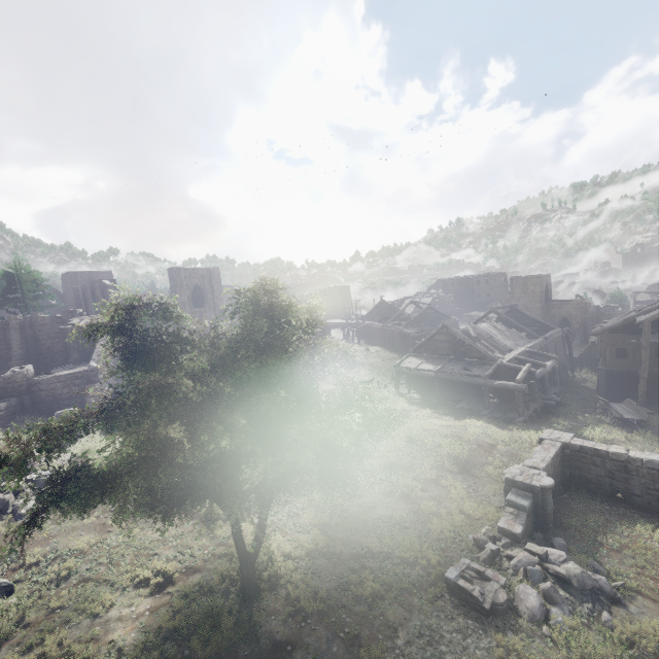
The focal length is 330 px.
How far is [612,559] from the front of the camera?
11.9 meters

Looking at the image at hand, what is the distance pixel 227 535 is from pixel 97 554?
4.58 meters

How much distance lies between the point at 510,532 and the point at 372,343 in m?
40.9

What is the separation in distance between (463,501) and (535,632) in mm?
6008

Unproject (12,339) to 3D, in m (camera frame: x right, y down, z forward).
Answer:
(-29.91, 0.92, 31.12)

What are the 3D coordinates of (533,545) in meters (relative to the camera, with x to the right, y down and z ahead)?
(7.26, 7.67, 11.71)

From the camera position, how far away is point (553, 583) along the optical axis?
10555mm

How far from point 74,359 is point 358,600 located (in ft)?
115

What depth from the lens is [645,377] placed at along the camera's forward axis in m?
25.5

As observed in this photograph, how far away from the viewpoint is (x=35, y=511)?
26.2 feet

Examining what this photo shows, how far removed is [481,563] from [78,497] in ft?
41.5

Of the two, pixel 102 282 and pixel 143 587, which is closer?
pixel 143 587

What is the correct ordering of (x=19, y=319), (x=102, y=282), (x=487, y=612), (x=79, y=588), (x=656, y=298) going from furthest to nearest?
(x=656, y=298) → (x=102, y=282) → (x=19, y=319) → (x=79, y=588) → (x=487, y=612)

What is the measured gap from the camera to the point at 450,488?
15.9 meters

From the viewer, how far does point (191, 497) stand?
6648 mm

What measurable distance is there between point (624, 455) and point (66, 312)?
43562mm

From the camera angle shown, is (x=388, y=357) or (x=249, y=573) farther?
(x=388, y=357)

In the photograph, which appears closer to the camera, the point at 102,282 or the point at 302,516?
the point at 302,516

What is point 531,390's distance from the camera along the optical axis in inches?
990

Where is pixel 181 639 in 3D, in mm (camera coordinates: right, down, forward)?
(-4032, 8472, 8992)

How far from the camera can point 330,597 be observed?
33.6 feet

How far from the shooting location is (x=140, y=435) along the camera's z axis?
6535 mm

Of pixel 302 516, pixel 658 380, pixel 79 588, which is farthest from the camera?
pixel 658 380
